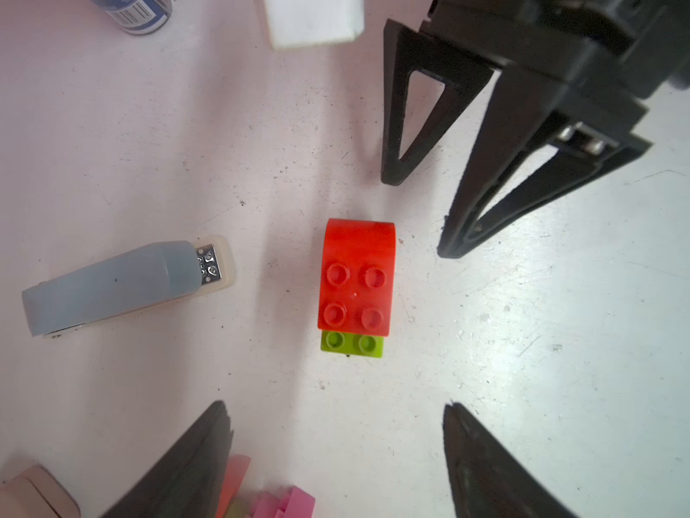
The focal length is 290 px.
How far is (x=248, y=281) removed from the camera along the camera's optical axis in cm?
22.9

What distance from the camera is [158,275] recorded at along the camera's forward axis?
0.550 ft

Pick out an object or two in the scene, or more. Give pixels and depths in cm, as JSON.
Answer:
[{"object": "stapler", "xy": [129, 286], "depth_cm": 17.2}, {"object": "white desk", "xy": [96, 134], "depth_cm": 23.9}]

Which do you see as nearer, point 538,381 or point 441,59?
point 441,59

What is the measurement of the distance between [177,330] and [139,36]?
235 mm

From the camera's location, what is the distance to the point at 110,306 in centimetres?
17.7

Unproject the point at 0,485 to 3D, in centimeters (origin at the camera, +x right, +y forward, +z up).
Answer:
(-31.7, 25.3, -19.5)

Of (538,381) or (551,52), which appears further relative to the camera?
(538,381)

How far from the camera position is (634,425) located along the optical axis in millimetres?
207

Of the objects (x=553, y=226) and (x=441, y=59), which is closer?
(x=441, y=59)

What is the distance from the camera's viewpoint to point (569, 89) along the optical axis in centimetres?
8.5

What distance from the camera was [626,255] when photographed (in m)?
0.21

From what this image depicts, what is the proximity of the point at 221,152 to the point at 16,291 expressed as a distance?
0.747 ft

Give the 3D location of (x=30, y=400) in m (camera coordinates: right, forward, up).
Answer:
(-0.285, 0.250, -0.120)

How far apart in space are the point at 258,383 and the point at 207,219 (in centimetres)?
13.1

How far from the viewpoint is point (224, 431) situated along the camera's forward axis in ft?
0.30

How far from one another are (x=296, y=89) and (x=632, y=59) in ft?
0.64

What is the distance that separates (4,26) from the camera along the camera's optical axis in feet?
0.81
